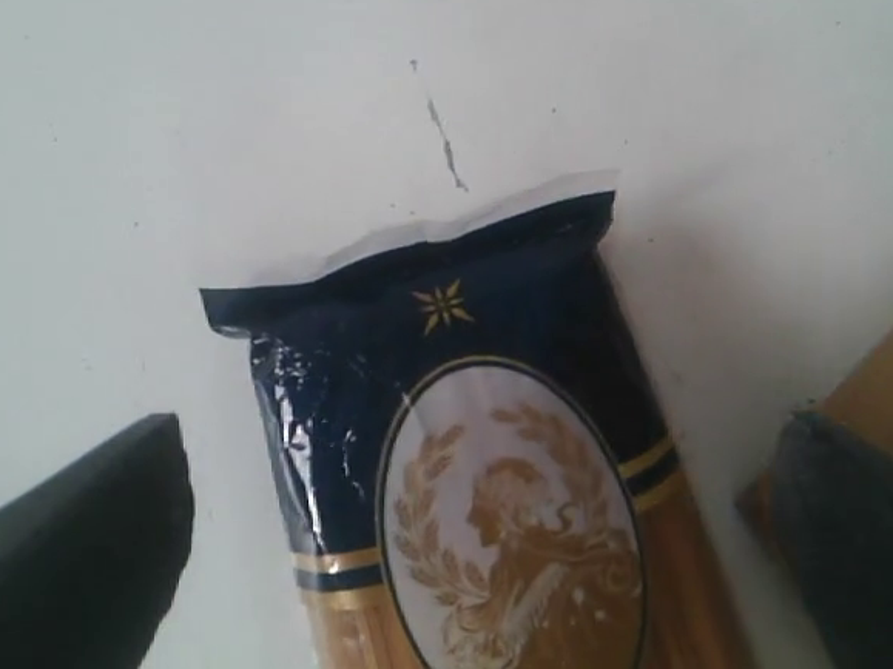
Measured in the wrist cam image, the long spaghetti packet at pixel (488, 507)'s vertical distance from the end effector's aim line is three centimetres down.
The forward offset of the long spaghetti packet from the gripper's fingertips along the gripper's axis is three centimetres.
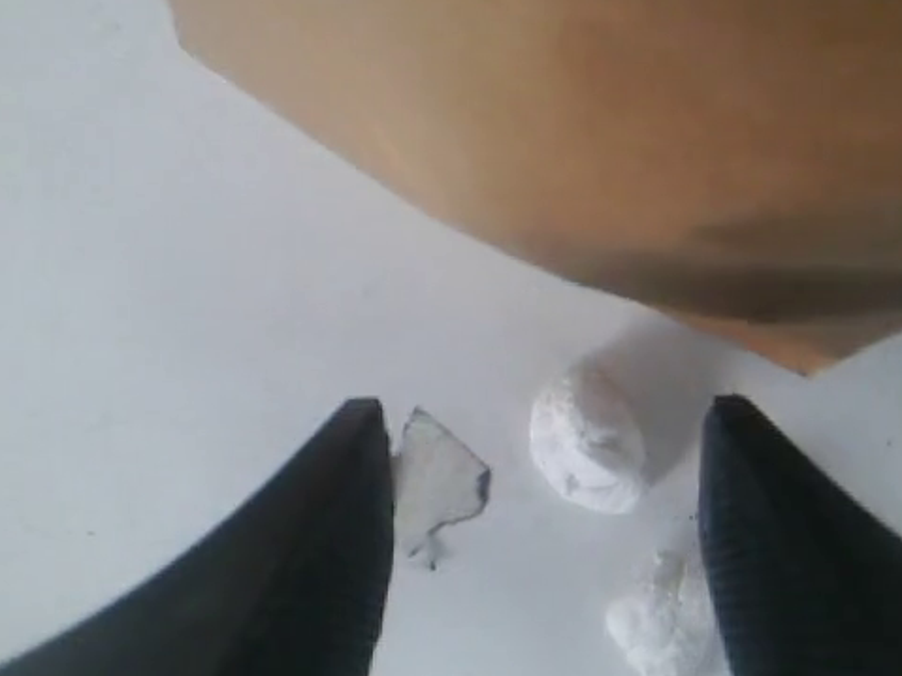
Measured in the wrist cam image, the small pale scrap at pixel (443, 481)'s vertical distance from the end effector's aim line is three centimetres down.
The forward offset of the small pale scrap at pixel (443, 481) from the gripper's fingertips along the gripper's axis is four centimetres.
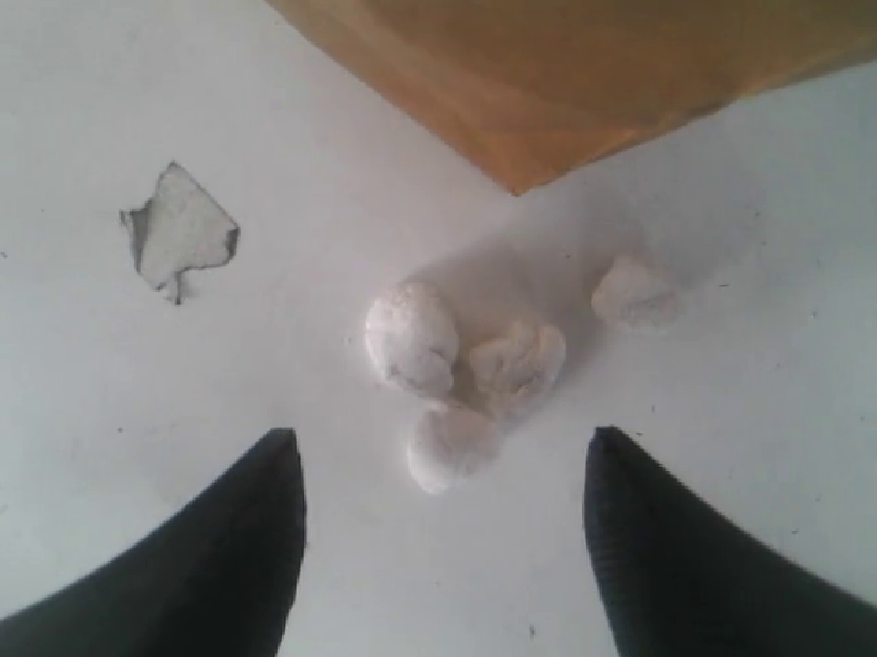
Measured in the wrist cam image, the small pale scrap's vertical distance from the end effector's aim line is four centimetres up.
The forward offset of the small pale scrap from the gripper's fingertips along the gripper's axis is three centimetres.
